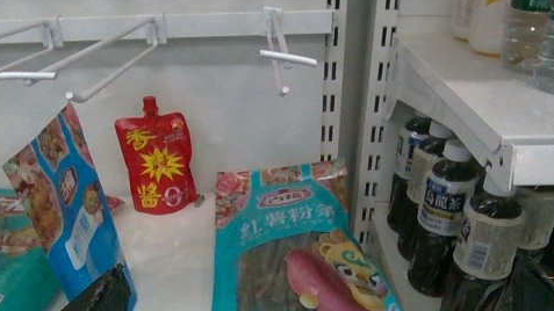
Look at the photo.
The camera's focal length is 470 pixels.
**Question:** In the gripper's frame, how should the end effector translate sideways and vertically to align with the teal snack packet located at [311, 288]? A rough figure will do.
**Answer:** 1 in right and 11 in down

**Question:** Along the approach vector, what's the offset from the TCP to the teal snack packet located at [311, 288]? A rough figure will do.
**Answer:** 11 in

